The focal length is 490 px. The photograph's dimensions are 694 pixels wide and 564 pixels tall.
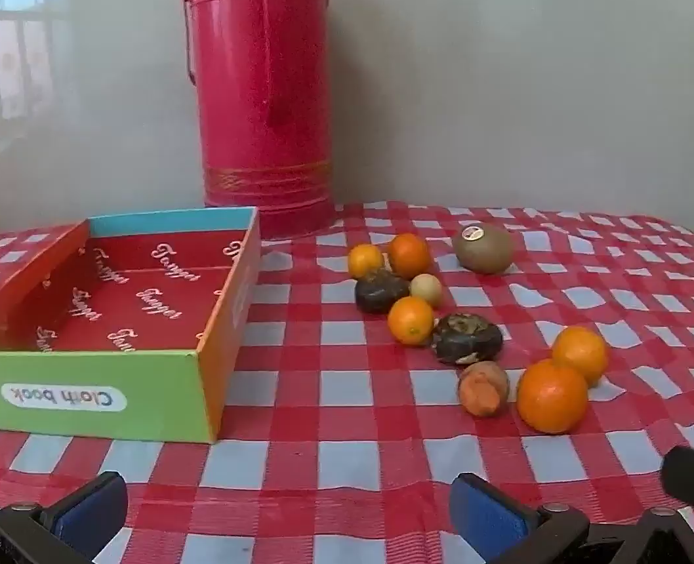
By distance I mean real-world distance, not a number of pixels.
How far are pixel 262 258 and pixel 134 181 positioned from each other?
0.30 metres

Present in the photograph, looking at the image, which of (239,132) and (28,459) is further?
(239,132)

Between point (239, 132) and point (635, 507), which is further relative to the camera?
point (239, 132)

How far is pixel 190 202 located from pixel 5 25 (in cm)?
40.6

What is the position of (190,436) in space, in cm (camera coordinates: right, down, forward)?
(-7.9, 7.8, 23.1)

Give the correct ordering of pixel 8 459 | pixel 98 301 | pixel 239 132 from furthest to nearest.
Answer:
1. pixel 239 132
2. pixel 98 301
3. pixel 8 459

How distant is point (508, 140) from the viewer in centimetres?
63.0

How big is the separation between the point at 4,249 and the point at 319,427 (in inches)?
20.36

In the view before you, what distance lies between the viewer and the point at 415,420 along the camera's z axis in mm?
259

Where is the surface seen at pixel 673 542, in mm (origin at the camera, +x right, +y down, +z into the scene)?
(65, 45, 68)

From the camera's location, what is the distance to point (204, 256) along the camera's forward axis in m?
0.43

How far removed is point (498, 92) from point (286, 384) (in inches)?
20.11

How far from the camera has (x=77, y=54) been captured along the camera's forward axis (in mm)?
545

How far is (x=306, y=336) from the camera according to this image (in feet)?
1.10

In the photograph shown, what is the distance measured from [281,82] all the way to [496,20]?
0.33 meters

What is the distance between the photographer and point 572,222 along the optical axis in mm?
603

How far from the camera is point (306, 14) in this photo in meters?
0.44

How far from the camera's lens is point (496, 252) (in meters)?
0.42

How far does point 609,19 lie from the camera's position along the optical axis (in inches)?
21.93

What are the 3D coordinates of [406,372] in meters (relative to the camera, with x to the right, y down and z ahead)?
(0.037, 0.055, 0.299)

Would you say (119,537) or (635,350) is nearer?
(119,537)

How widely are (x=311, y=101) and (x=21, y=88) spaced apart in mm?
435

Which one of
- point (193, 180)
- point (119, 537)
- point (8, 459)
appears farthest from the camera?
point (193, 180)
